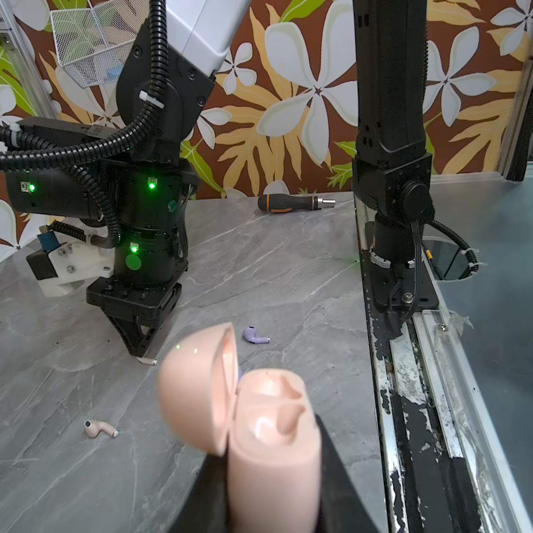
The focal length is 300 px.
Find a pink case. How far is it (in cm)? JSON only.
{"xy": [275, 489], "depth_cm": 5.9}
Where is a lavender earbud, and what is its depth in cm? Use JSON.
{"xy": [248, 334], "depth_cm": 35.6}
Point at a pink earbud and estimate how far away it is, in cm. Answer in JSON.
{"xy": [94, 426], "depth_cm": 28.5}
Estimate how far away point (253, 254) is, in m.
0.505
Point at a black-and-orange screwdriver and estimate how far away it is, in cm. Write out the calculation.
Position in the image: (272, 202)
Edges: (257, 203), (335, 203)
Size in the image = 335 − 257 = 78 px
Actual size ≈ 15.5 cm
Distance = focal length × actual size ÷ size in the image = 300 × 15.5 ÷ 78 = 59.6 cm
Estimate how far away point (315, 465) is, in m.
0.060
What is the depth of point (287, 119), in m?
0.642
